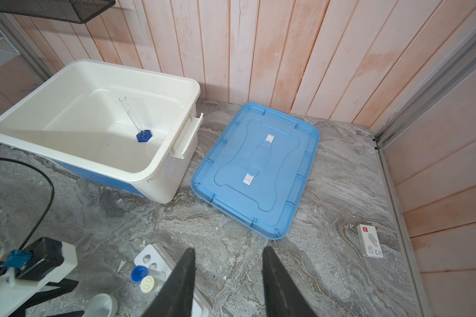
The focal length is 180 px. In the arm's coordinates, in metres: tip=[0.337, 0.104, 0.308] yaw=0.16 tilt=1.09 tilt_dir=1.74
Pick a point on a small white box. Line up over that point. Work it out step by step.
Small white box: pixel (368, 237)
Spot straight below the gripper: (229, 281)
Gap right in the image ≈ 0.283 m
Gap up in the image ≈ 0.068 m
Image right, in the arm's axes = (cos(yaw), sin(yaw)) = (cos(0.16), sin(0.16)) = (0.987, 0.159)
Image up, in the arm's axes = (-sin(yaw), cos(yaw)) = (-0.159, 0.987)
Move = gap right × image right + gap up × image up = 0.283 × (0.987, 0.159) + 0.068 × (-0.159, 0.987) = (0.269, 0.112) m
Target = tip + move = (0.337, 0.104) + (0.269, 0.112) = (0.606, 0.216) m
Distance to move = √(0.269² + 0.112²) = 0.291 m
Lined up already (within 0.02 m)? 0.291 ≥ 0.02, so no
